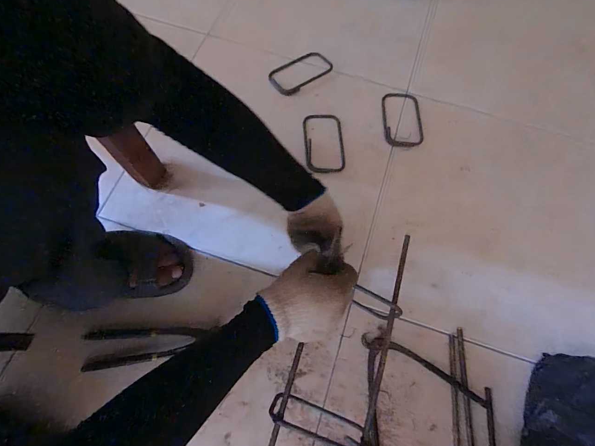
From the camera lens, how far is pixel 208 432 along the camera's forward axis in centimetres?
45.9

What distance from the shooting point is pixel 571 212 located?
1.938 feet

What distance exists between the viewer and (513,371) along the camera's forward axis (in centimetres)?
49.5

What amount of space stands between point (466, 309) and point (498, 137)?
0.387m

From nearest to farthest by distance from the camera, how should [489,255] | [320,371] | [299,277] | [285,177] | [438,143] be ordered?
1. [299,277]
2. [285,177]
3. [320,371]
4. [489,255]
5. [438,143]

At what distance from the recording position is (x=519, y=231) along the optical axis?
57.7 centimetres

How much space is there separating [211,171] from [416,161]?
428 mm

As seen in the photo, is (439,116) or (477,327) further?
(439,116)

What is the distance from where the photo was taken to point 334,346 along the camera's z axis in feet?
1.660

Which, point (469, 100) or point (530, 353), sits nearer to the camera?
point (530, 353)

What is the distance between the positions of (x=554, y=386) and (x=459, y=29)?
0.808 metres

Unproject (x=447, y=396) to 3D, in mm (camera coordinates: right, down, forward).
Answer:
(243, 280, 471)

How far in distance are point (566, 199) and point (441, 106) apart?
0.321 meters

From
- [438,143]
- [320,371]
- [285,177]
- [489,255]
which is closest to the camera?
[285,177]

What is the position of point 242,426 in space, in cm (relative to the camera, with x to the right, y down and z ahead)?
(-8.5, 31.8, 46.4)

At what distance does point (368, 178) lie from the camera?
2.003 ft

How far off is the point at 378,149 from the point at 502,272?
337 mm

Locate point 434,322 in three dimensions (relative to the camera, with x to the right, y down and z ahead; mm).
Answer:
(244, 176, 521)

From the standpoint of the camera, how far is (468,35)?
75.3cm

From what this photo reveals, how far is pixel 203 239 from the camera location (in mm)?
571

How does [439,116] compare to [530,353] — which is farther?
[439,116]

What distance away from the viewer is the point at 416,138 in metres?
0.652

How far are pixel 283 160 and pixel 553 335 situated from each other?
55.6 centimetres
